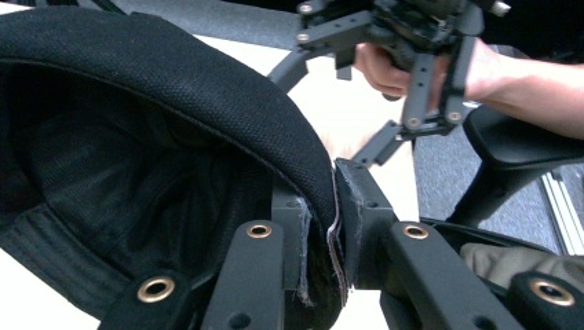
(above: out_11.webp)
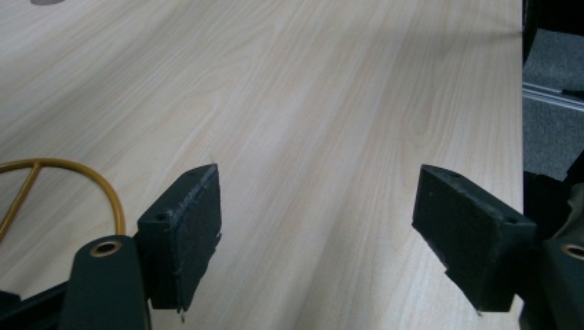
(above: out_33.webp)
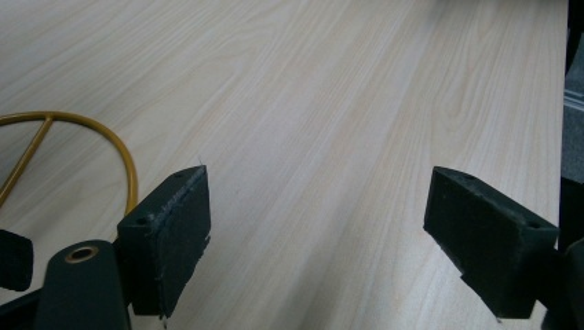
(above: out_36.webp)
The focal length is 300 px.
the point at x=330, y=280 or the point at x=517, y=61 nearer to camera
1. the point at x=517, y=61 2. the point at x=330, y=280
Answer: 2. the point at x=330, y=280
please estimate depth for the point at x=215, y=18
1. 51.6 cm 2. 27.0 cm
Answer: 2. 27.0 cm
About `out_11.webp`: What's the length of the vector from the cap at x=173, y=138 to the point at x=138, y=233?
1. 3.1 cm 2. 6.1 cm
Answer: 2. 6.1 cm
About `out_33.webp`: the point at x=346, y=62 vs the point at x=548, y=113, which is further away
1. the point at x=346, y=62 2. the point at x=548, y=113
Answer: 2. the point at x=548, y=113
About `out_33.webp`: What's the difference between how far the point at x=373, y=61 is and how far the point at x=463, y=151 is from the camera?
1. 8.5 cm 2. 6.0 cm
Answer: 2. 6.0 cm
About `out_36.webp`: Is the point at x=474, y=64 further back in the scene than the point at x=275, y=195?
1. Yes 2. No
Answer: 1. Yes
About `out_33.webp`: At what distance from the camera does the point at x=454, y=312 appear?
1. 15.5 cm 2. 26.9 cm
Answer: 1. 15.5 cm
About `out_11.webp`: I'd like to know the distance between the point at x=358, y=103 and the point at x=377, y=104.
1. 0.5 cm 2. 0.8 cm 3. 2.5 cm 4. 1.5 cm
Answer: 3. 2.5 cm
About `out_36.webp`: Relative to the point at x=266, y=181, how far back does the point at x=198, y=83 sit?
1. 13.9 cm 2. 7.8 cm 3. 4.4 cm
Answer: 3. 4.4 cm
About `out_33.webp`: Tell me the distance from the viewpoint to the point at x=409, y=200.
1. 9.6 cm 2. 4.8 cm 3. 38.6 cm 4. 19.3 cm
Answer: 4. 19.3 cm
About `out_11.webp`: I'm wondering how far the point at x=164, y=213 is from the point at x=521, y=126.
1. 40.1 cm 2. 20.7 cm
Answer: 1. 40.1 cm
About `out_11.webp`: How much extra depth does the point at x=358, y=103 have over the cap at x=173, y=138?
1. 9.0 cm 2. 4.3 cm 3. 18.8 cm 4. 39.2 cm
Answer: 3. 18.8 cm
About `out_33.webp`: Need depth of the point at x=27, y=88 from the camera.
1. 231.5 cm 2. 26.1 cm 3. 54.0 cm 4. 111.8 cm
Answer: 2. 26.1 cm
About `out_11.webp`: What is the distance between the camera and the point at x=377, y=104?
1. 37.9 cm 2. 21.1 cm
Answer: 1. 37.9 cm
